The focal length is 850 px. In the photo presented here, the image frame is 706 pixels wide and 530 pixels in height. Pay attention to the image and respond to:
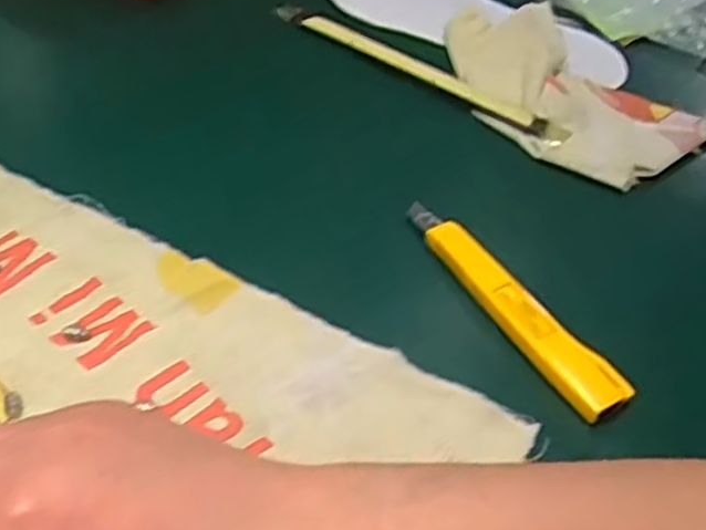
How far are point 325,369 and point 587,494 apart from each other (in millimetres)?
121

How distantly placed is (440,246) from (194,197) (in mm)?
354

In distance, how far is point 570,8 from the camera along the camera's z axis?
56.7 centimetres

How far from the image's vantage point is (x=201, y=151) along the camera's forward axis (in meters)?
0.664

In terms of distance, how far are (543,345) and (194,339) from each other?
143 mm

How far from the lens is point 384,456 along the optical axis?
31.6 cm

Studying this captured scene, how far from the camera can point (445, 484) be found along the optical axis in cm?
23.7

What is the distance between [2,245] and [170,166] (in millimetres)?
301

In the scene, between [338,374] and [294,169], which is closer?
[338,374]

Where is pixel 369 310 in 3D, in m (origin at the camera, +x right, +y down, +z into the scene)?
(0.013, 0.036, 0.676)

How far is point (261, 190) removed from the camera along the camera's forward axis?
26.48 inches

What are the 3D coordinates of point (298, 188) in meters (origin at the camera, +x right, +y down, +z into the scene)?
(-0.043, -0.060, 0.661)

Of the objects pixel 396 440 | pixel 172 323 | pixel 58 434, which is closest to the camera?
pixel 58 434

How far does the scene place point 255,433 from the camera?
0.318m

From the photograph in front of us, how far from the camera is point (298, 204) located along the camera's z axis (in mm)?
667

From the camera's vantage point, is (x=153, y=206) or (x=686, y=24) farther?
(x=153, y=206)

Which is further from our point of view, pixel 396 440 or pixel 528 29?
pixel 528 29

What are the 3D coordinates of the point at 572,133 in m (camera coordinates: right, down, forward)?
(0.118, -0.070, 0.451)

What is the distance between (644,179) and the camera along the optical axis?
1.444 ft

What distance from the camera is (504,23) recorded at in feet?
1.680

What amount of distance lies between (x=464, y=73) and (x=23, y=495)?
1.241ft

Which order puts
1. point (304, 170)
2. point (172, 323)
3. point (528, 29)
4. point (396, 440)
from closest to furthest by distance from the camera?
point (396, 440) → point (172, 323) → point (528, 29) → point (304, 170)

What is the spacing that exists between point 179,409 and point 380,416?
0.077 m
